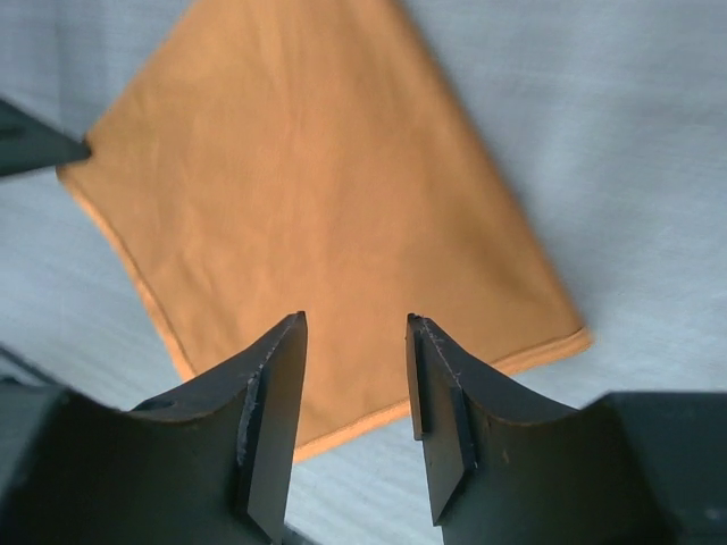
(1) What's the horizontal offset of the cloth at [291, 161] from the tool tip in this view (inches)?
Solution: left: 1.5 inches
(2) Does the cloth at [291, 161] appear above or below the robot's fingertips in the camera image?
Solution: above
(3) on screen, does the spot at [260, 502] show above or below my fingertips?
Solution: below
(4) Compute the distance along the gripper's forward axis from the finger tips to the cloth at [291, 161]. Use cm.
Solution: ~11.9 centimetres
